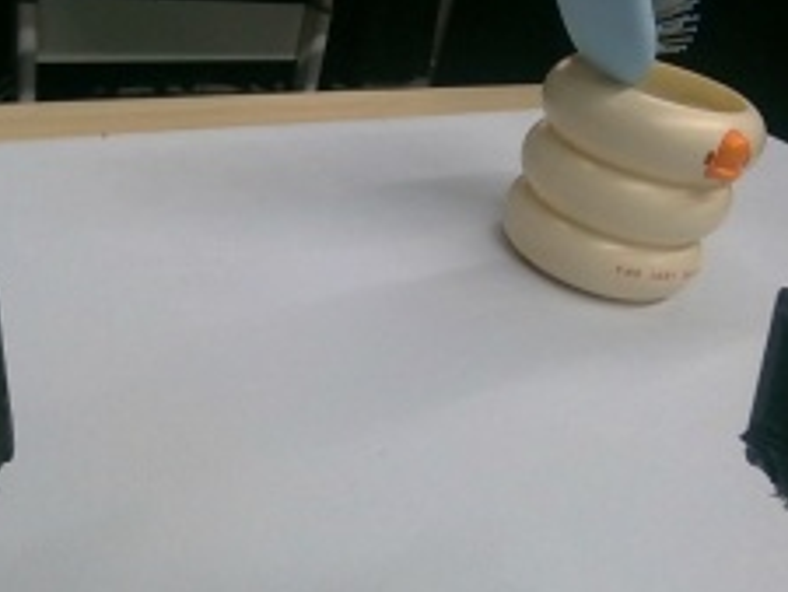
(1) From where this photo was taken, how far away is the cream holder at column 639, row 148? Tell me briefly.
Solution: The cream holder at column 639, row 148 appears at a camera distance of 33.1 cm.
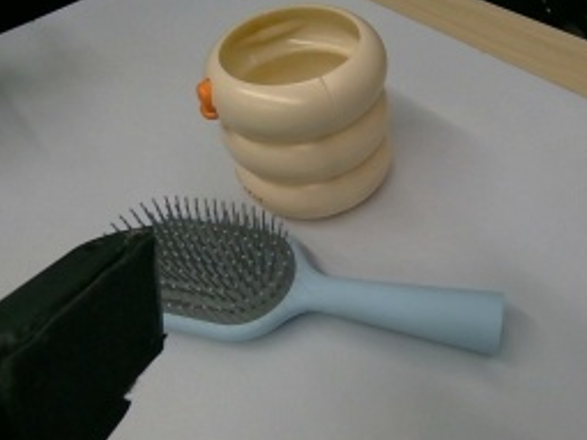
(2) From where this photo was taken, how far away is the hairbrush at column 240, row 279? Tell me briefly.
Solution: The hairbrush at column 240, row 279 appears at a camera distance of 26.7 cm.
